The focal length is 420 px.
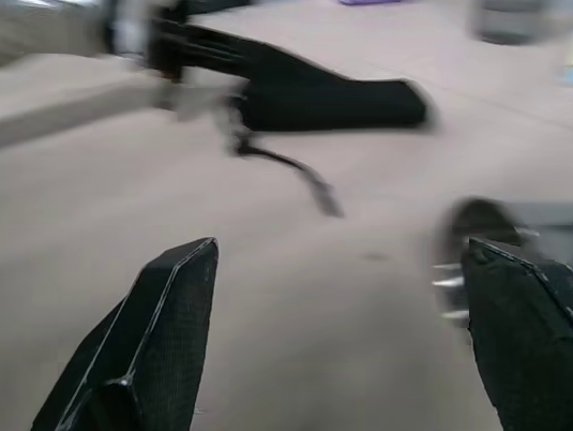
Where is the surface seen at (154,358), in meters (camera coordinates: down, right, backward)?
(0.022, -0.020, -0.064)

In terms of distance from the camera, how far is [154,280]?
73 millimetres

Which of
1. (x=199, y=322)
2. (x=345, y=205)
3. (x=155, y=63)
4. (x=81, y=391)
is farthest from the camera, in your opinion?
(x=155, y=63)

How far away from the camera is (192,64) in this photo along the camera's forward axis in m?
0.35

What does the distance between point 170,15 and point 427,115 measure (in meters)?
0.21

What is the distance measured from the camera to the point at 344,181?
0.837ft

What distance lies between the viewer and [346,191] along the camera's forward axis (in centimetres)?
24.8

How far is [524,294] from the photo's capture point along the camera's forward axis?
73 millimetres

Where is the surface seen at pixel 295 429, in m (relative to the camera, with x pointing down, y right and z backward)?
(0.061, 0.002, -0.121)

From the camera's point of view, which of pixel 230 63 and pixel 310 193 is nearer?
pixel 310 193

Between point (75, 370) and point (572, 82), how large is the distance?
17.54 inches

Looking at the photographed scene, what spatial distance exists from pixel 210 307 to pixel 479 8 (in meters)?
0.52

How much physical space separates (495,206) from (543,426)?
10.0 cm

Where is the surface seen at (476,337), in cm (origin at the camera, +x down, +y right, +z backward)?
(2.7, 4.2, -9.3)

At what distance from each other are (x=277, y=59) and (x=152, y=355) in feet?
1.04

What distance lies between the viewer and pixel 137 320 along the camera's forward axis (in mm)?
66

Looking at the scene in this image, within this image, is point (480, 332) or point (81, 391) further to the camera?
point (480, 332)

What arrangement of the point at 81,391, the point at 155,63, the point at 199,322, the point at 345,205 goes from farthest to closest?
the point at 155,63, the point at 345,205, the point at 199,322, the point at 81,391

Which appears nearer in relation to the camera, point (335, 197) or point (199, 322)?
point (199, 322)

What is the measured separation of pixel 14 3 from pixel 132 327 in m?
0.32

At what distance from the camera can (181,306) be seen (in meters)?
0.08

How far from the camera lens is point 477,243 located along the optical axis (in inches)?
3.72

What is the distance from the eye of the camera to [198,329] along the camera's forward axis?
8.5 centimetres
